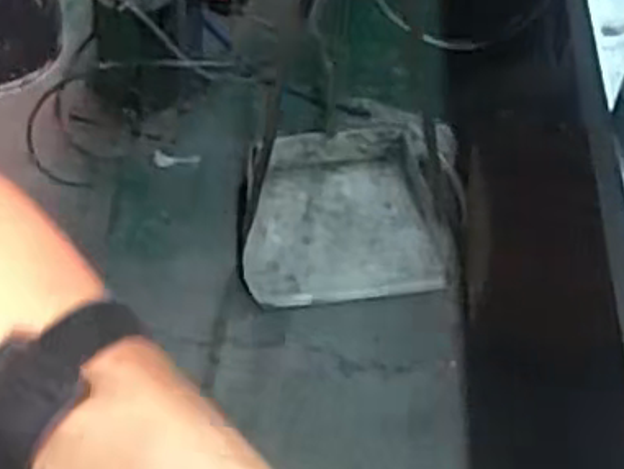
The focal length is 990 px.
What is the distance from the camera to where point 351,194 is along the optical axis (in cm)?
175.9

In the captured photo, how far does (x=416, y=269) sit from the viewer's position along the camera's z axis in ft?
5.39

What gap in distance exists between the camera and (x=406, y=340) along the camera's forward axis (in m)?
1.55

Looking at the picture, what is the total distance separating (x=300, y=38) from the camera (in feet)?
6.22

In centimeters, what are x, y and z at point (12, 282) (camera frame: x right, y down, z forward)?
(-10.2, 1.6, 34.6)

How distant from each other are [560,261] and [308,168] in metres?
0.50

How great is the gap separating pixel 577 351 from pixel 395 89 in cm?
79.5

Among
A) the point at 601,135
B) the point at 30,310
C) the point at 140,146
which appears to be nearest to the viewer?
the point at 30,310

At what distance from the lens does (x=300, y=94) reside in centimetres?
192.9

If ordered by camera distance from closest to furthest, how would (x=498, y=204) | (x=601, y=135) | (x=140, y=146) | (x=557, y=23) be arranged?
(x=601, y=135), (x=557, y=23), (x=498, y=204), (x=140, y=146)

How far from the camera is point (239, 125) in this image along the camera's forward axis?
5.938 feet

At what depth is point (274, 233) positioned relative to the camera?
1628 millimetres

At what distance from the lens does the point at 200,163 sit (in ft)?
5.93

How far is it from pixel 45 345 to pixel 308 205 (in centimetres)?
142.9

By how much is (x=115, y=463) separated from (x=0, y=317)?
0.07m

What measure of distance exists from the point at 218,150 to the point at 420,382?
23.44 inches

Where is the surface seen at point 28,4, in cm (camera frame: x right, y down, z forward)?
(-52.2, -42.7, 184.3)

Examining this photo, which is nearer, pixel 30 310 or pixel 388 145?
pixel 30 310

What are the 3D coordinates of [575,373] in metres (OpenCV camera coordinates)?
(0.404, 0.210, 1.511)

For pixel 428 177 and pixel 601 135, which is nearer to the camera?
pixel 601 135

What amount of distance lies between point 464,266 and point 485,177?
15.9 cm

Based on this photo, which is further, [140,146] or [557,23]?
[140,146]

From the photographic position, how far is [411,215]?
173.7cm
